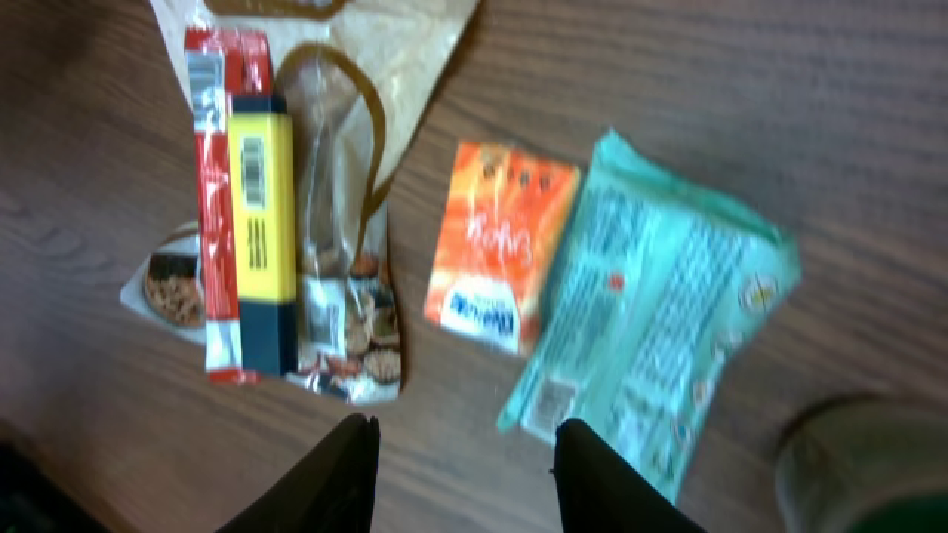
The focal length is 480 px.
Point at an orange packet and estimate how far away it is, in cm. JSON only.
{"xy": [496, 245], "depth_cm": 18.5}
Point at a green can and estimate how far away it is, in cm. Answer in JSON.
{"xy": [859, 474], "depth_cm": 13.4}
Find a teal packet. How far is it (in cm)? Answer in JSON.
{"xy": [652, 326], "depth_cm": 16.8}
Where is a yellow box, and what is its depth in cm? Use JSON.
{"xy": [259, 222], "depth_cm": 19.4}
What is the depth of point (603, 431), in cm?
18.4
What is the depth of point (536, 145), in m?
0.201
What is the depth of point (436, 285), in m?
0.198
